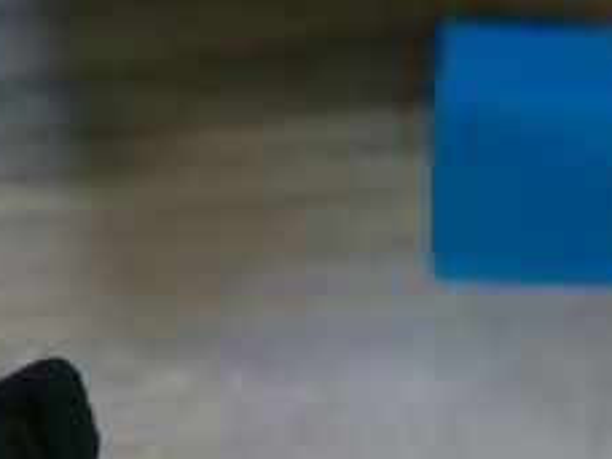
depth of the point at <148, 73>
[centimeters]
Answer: 13.1
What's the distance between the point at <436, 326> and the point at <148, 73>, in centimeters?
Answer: 6.0
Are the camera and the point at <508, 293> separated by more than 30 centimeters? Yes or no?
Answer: no
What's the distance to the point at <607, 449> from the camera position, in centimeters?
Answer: 15.5
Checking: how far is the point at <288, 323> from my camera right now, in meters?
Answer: 0.151
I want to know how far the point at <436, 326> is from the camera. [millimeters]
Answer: 146
